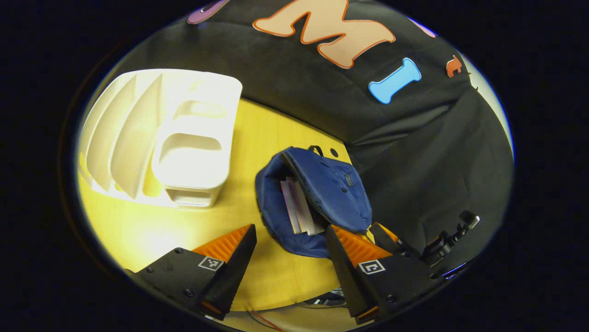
I'd like the distance from the camera to pixel <262, 168>. around 13.6 inches
Tell me whether pixel <326, 74> is closer to the camera than the white bookshelf at pixel <170, 138>. no
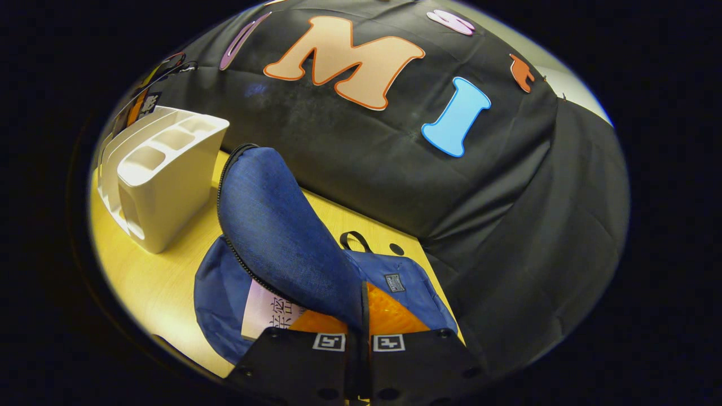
I'd like the distance from the camera to pixel <437, 163>. around 20.5 inches
Tell me whether pixel <435, 107> is closer to the camera than pixel <469, 154>. yes
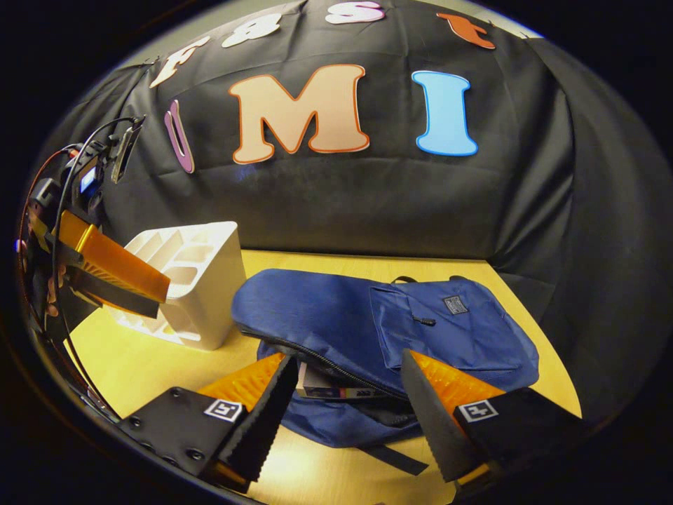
I'd like the distance from the camera to pixel <422, 267>. around 23.5 inches
Tell me whether pixel <359, 132> is closer to the camera than pixel <229, 309>. no
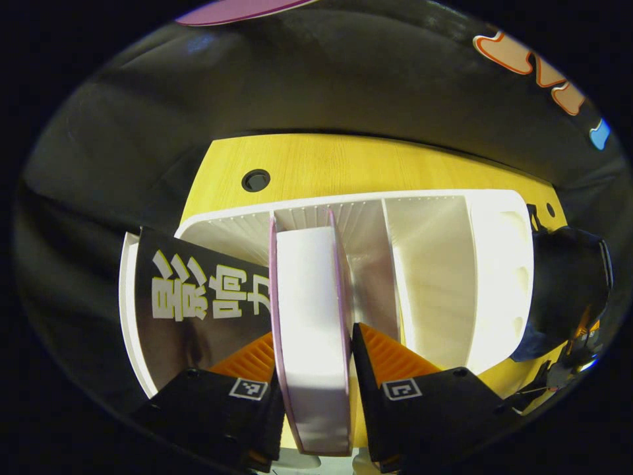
I'd like the distance from the camera to pixel <252, 296>. around 6.7 inches
Tell me whether pixel <377, 394> is closer to the camera than the yellow wooden table at pixel <352, 165>. yes
